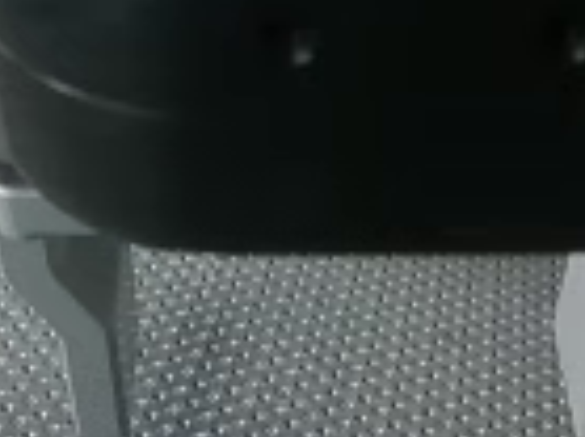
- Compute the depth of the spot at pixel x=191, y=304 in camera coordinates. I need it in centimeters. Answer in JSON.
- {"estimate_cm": 84.6}
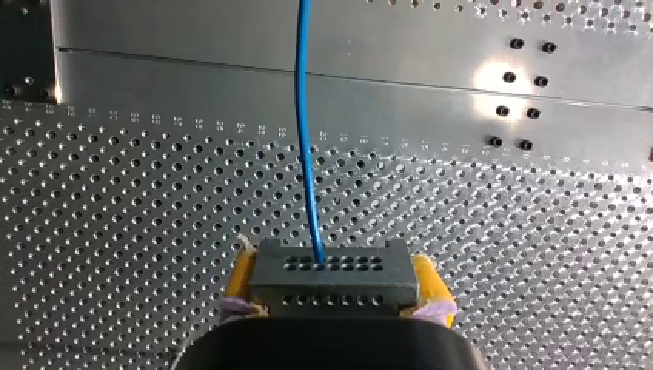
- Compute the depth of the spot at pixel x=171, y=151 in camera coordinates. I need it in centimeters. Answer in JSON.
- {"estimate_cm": 45.2}
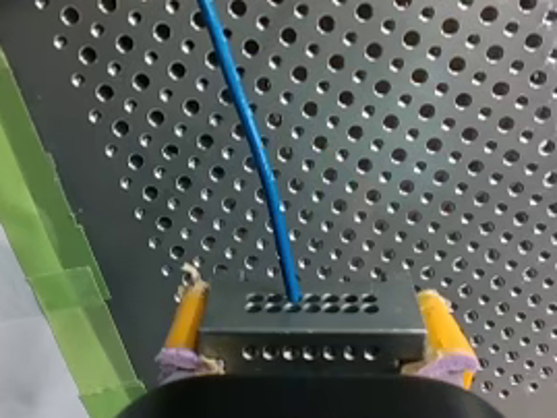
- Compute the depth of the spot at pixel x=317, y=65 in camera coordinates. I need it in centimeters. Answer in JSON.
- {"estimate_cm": 31.2}
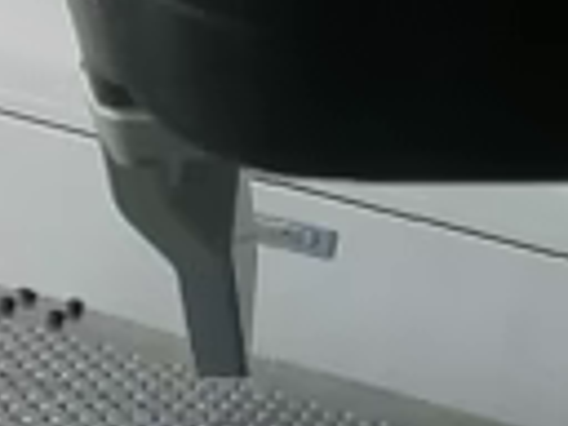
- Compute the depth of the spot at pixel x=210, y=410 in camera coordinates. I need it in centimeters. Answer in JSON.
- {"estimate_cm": 69.5}
